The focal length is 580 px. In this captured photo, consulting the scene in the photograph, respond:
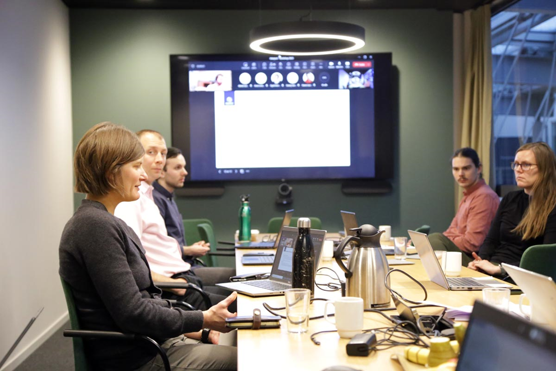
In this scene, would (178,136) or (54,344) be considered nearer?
(54,344)

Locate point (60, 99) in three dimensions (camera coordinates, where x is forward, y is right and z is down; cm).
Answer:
(541, -202, -80)

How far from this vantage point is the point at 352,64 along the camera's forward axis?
591cm

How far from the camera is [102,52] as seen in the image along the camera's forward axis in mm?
5852

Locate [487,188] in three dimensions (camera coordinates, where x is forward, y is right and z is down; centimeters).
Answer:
(450, 162, 2)

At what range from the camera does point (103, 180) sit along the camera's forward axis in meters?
2.05

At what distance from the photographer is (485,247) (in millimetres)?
3949

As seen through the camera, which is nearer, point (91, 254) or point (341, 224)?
point (91, 254)

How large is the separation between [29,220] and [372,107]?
3.40m

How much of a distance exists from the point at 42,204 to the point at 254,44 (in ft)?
6.95

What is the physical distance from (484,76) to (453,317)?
4436mm

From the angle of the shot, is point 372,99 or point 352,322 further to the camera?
point 372,99

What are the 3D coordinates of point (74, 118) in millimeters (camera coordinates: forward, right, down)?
(5844, -2036, -673)

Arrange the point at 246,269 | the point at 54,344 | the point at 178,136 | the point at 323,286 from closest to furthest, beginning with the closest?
the point at 323,286, the point at 246,269, the point at 54,344, the point at 178,136

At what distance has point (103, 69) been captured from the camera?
5.87 m

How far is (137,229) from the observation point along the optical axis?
9.80 ft

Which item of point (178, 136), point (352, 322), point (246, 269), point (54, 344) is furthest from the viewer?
point (178, 136)

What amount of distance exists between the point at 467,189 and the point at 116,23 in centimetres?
374

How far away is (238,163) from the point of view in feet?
19.4

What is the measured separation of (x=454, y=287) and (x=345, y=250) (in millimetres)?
1357

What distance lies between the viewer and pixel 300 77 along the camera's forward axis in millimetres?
5891

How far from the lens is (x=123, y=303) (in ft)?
6.19

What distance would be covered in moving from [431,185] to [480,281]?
371cm
